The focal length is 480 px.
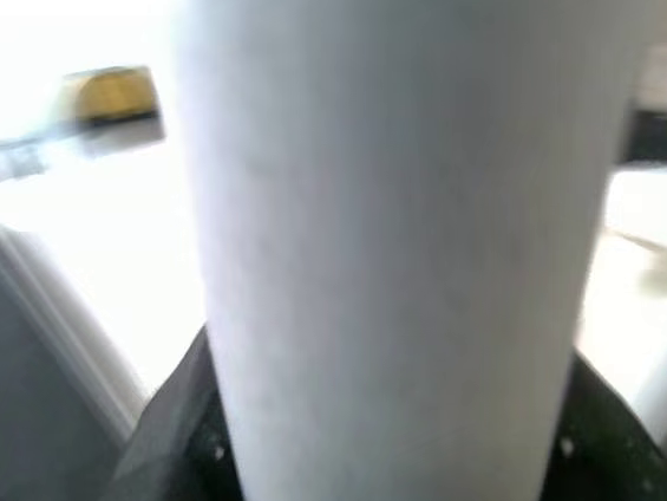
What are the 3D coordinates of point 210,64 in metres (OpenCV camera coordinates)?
(-0.012, -0.018, 0.045)

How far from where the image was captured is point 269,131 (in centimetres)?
4.5

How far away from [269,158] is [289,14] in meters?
0.013

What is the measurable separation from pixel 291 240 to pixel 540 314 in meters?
0.029

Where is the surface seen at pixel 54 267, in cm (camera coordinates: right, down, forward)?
(-18.7, 1.2, 31.5)

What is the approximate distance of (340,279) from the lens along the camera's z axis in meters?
0.049

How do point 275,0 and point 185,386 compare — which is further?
point 185,386

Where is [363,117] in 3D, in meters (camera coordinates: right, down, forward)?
(0.003, -0.012, 0.043)

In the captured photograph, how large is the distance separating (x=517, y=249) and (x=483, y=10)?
23 millimetres

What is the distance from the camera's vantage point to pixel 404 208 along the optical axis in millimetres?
46

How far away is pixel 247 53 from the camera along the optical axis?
0.043m

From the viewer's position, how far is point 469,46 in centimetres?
4.0

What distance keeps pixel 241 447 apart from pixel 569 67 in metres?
0.053

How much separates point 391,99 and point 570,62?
0.052ft

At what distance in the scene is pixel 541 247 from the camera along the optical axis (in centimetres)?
4.9

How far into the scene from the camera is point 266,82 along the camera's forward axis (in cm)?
4.3

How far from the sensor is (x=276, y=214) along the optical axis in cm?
4.8

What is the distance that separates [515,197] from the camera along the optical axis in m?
0.046
